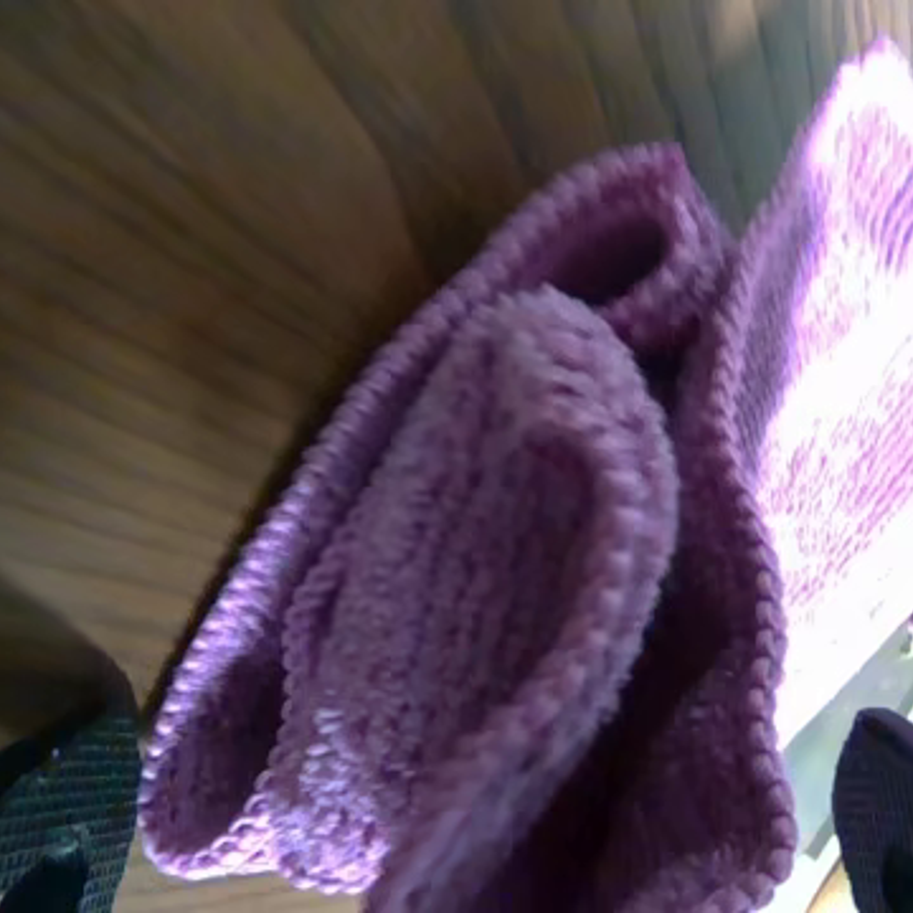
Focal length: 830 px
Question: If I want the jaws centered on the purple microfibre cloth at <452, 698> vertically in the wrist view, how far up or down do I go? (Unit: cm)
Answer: Approximately 1.6 cm up.

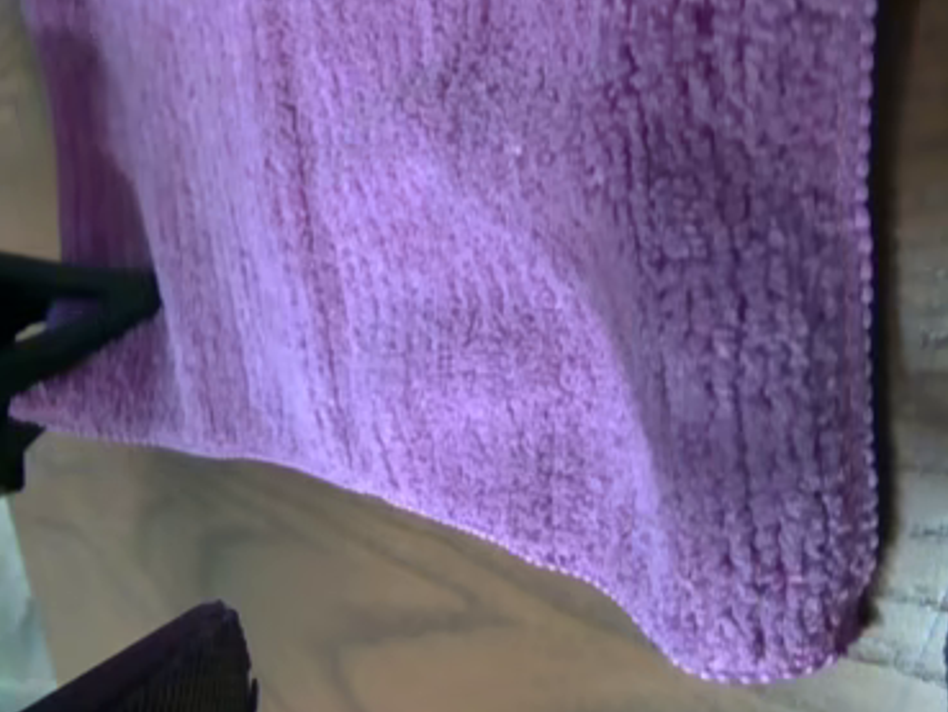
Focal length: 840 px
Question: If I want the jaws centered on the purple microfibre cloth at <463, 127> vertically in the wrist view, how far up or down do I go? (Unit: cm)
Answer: Approximately 4.9 cm up.

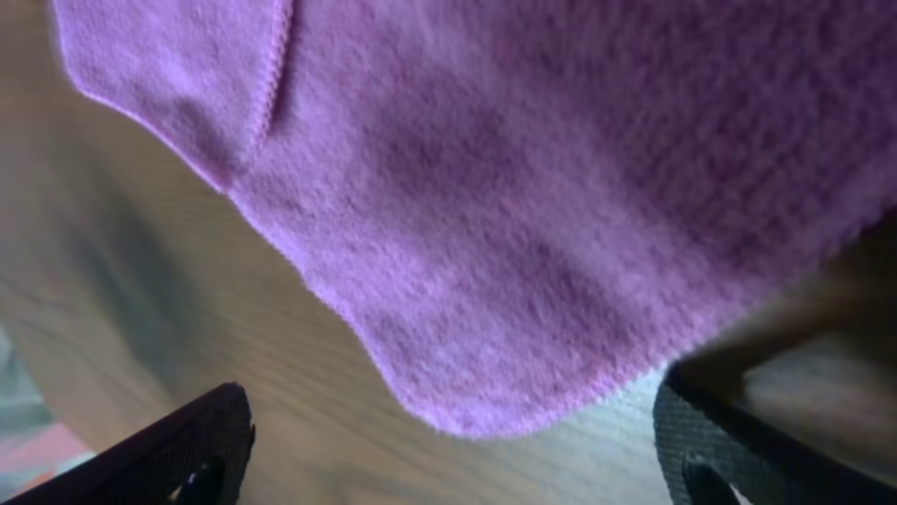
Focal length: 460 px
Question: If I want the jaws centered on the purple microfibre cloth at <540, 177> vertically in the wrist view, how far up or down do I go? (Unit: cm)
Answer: Approximately 4.8 cm up.

